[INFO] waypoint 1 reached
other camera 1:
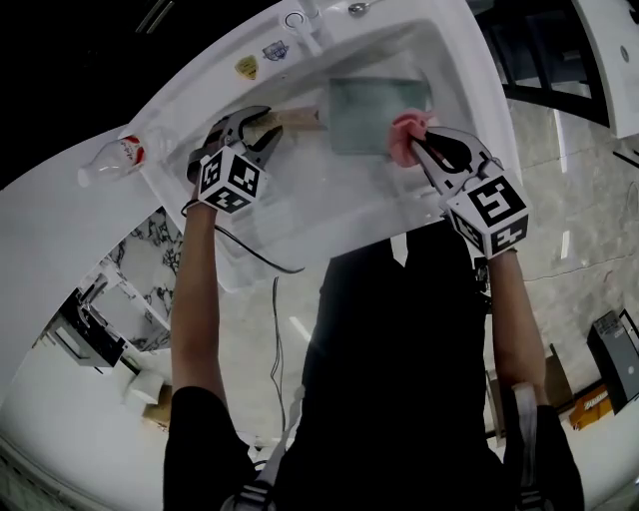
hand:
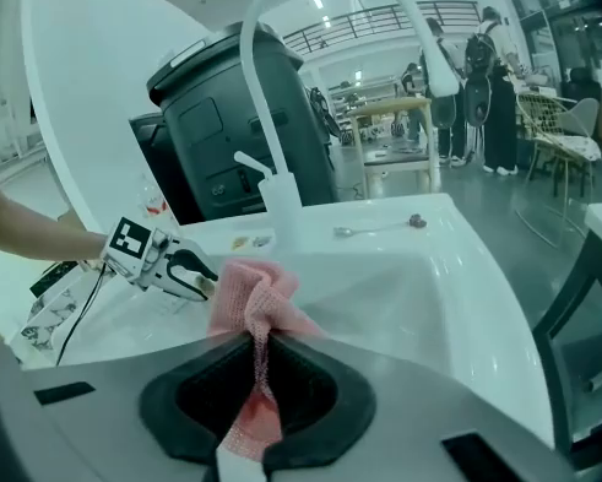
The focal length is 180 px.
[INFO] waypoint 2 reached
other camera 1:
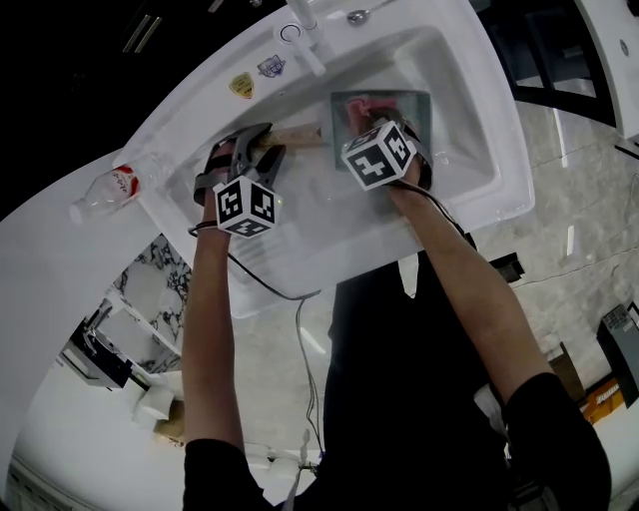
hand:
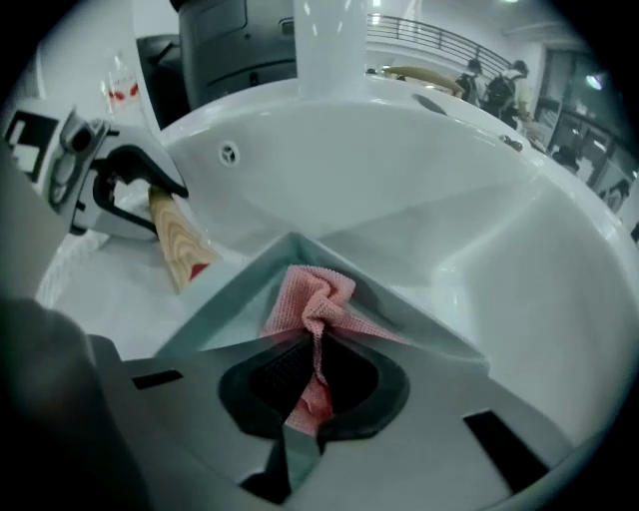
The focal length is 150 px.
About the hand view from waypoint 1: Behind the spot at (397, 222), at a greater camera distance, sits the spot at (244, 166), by 308 millimeters.
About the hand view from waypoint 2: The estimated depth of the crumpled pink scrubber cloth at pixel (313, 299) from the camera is 107 millimeters.
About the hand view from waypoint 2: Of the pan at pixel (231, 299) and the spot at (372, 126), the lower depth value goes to the spot at (372, 126).
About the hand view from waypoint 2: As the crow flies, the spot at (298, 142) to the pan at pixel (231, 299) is 131 millimeters.
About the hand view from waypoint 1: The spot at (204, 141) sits 553 millimeters from the camera.
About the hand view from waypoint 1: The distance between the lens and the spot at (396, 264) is 248 millimeters.
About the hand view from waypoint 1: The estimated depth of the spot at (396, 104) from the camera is 672 millimeters.
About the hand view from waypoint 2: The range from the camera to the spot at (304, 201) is 137 millimeters.
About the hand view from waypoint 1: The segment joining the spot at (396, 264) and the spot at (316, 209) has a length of 171 millimeters.
